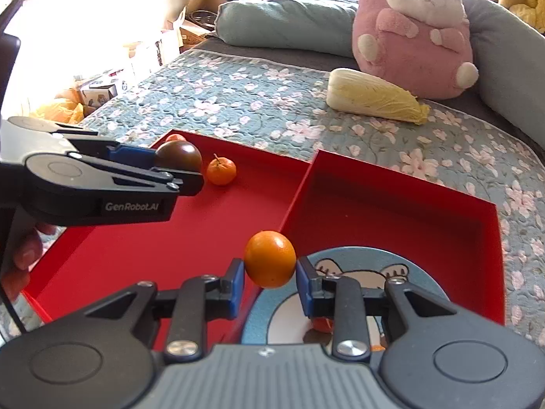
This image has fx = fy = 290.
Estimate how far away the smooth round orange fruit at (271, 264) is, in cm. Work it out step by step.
Physical size ≈ 2.9 cm
Edges: (265, 230), (275, 287)
Apparent size = √((275 - 265)² + (287 - 230)²) = 58 px
Distance from the camera = focal length · physical size / apparent size = 290 · 2.9 / 58 = 14.5 cm
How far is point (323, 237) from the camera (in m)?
0.328
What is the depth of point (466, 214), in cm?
29.2
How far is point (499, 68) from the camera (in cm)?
48.7
